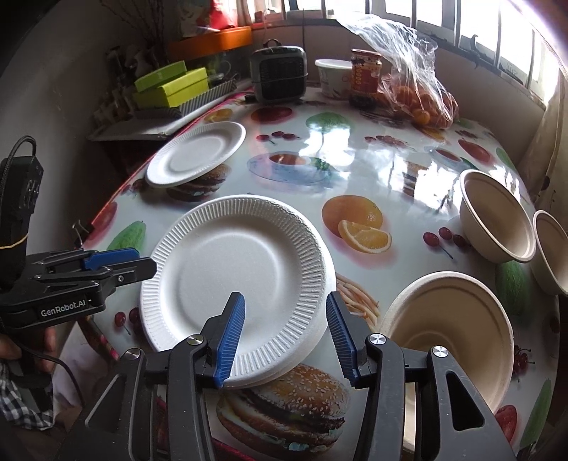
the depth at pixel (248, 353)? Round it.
The depth is 14 cm.
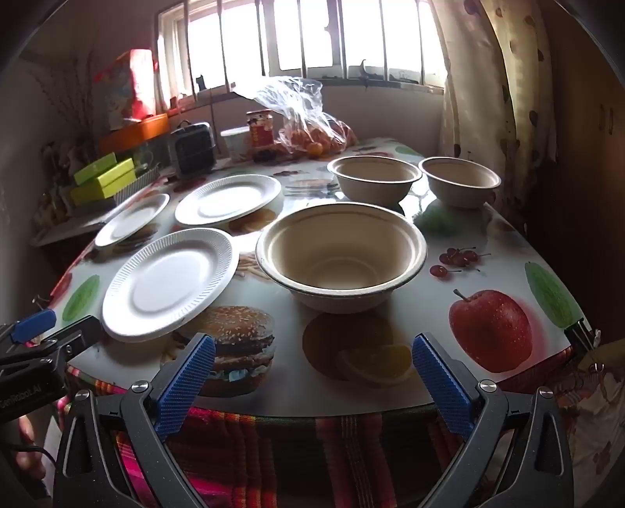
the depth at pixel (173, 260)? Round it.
The depth is 26 cm.
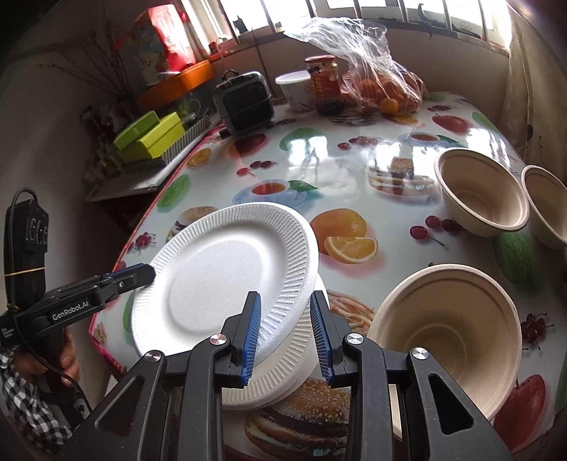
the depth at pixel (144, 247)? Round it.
The depth is 32 cm.
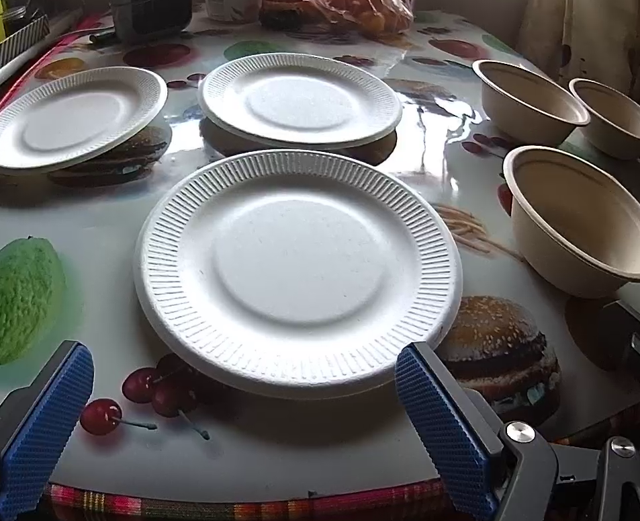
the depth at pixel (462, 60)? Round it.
The depth is 53 cm.
